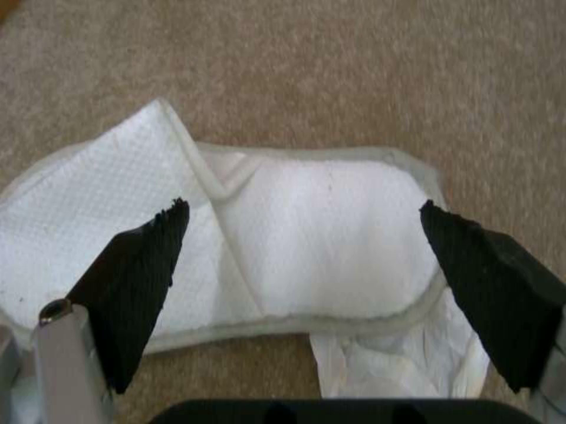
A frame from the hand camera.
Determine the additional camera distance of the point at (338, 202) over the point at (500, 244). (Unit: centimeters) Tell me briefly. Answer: Around 9.8 centimeters, I think.
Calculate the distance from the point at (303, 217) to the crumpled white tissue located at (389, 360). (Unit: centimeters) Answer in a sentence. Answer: That's roughly 7.9 centimeters.
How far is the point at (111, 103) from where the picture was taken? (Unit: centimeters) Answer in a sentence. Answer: The depth is 23.7 centimeters.
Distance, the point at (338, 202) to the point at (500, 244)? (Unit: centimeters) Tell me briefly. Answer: Around 10.4 centimeters, point to point.
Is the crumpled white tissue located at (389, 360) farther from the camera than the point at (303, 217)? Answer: no
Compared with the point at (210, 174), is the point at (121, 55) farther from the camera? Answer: yes
